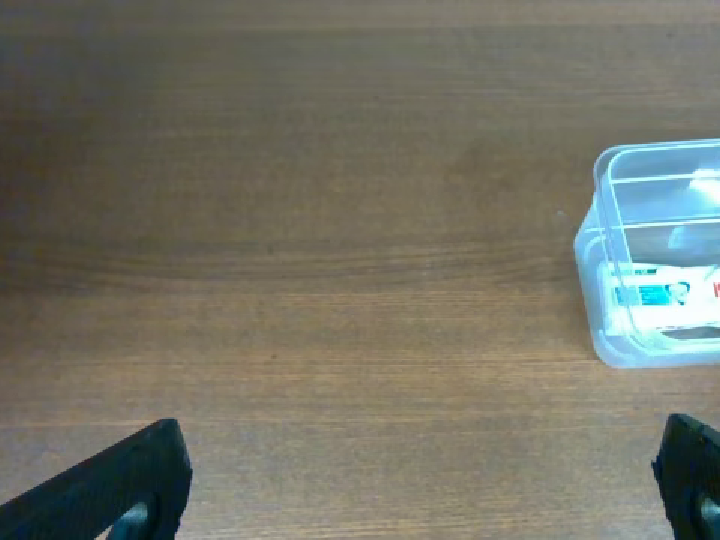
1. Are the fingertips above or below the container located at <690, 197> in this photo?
below
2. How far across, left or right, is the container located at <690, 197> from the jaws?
0.20 m to the right
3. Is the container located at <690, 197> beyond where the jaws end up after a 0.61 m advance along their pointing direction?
no
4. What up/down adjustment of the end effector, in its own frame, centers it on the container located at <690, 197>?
0.04 m down
